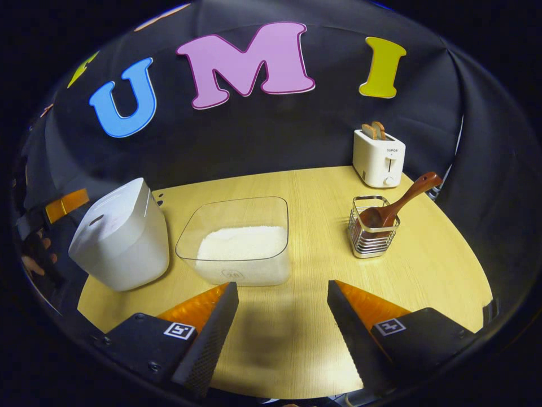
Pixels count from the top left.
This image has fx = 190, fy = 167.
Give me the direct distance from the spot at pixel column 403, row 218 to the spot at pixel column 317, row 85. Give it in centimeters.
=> 48.5 cm
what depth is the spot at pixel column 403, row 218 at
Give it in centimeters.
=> 38.0 cm
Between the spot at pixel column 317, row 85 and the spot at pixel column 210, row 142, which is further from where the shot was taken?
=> the spot at pixel column 210, row 142
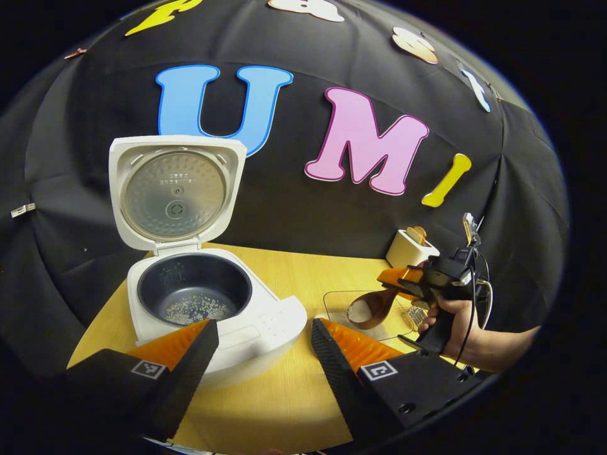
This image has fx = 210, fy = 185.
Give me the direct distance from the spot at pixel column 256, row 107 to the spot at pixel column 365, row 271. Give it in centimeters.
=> 72.5 cm
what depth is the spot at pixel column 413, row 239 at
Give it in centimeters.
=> 74.8 cm
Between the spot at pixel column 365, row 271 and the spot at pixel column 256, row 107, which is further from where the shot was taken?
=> the spot at pixel column 365, row 271
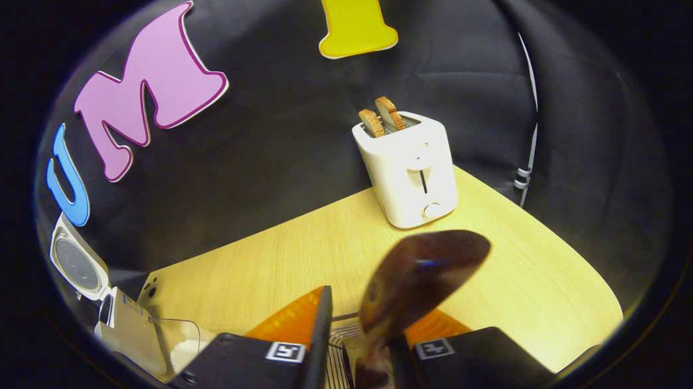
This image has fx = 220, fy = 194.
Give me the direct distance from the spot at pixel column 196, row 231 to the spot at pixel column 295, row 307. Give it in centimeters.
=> 48.0 cm
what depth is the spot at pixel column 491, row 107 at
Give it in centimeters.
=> 35.6 cm
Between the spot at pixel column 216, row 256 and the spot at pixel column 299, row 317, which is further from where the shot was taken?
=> the spot at pixel column 216, row 256
